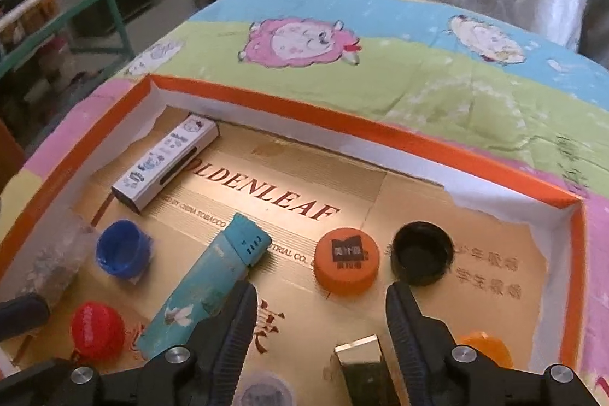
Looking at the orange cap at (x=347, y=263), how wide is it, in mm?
roughly 29 millimeters
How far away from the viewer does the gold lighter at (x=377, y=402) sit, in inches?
roughly 4.2 inches
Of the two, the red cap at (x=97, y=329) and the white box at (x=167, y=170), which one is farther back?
the white box
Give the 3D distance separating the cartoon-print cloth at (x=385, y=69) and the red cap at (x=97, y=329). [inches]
roughly 10.7 inches
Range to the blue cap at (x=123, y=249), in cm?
roughly 15.3 centimeters
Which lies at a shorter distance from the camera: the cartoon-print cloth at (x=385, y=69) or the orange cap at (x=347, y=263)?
the orange cap
